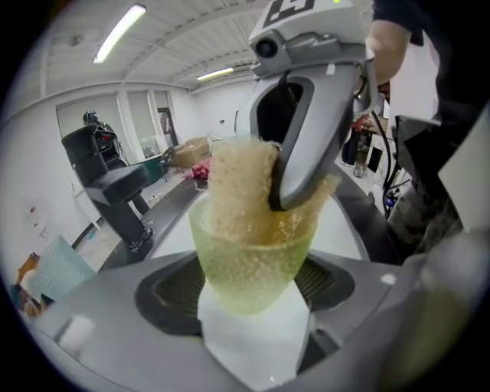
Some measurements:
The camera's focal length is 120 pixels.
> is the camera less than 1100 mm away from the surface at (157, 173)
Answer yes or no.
no
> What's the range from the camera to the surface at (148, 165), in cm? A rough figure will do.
210
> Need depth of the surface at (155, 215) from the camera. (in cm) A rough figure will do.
20
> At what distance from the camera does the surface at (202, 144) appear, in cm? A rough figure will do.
287
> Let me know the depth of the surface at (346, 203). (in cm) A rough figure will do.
18
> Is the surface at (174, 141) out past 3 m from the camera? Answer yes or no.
yes
